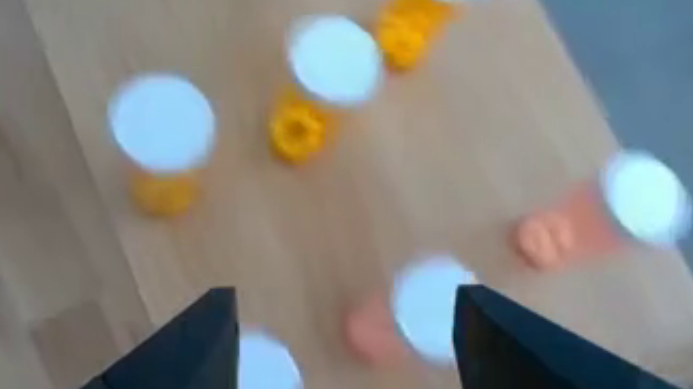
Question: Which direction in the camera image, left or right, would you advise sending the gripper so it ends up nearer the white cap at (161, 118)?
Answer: left

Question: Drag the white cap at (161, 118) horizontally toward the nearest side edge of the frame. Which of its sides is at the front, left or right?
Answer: left

